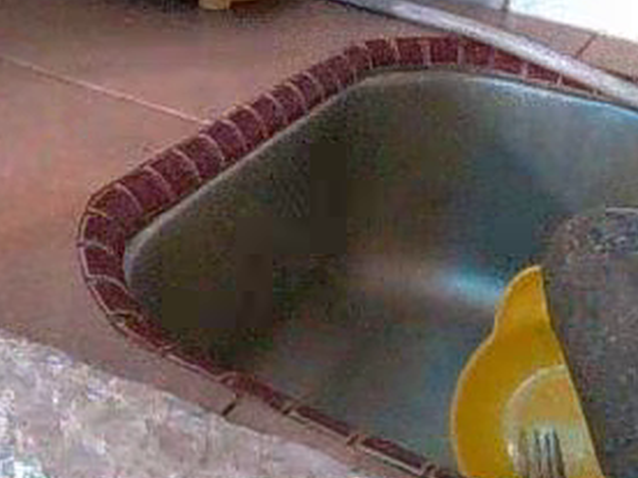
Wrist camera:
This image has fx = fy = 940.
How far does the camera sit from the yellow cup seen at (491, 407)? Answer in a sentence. The yellow cup seen at (491, 407) appears at a camera distance of 0.454 m.
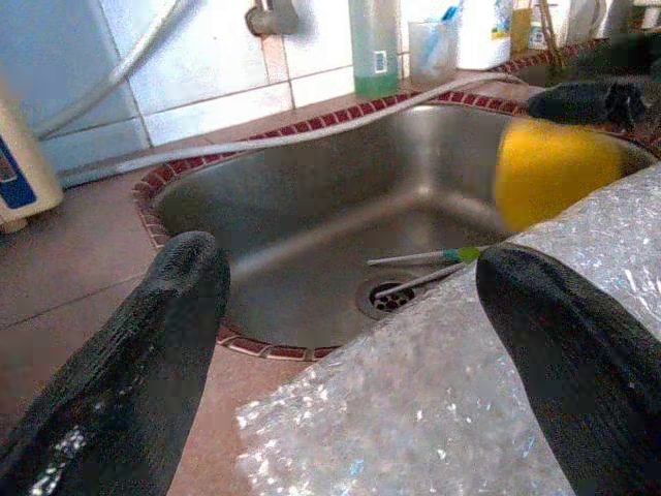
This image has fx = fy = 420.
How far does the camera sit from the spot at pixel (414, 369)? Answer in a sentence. The spot at pixel (414, 369) appears at a camera distance of 0.132 m.
